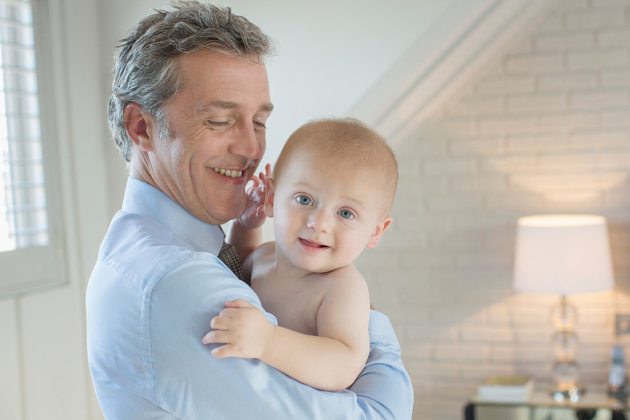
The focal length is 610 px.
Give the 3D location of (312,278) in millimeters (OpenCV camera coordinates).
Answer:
(-5, 119, 1073)

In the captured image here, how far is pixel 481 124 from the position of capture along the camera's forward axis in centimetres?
338

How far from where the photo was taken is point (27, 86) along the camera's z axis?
214 cm

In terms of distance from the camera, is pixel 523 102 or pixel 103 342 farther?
pixel 523 102

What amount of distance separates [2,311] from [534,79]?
2.74 m

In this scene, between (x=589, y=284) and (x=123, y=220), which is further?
(x=589, y=284)

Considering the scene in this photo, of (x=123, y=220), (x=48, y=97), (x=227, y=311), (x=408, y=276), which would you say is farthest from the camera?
(x=408, y=276)

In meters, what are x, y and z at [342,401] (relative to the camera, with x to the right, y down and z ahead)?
(0.04, 0.27, 0.85)

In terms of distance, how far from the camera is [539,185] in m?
3.30

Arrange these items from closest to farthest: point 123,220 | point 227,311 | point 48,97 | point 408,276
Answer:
point 227,311, point 123,220, point 48,97, point 408,276

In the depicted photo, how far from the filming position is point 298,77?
1742mm

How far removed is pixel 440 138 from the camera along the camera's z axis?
3447mm

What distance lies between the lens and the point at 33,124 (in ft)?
7.06

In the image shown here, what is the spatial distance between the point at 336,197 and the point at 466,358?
274 cm

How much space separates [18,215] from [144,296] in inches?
61.8

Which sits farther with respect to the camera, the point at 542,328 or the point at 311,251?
the point at 542,328

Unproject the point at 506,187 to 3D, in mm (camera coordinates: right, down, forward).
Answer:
(1047, -122, 3354)

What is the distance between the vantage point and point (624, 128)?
10.4 feet

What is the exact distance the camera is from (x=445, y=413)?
3545 mm

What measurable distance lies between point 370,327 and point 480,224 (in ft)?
8.13

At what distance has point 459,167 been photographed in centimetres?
342

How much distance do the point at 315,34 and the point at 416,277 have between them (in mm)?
2120

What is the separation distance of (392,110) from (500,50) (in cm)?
140
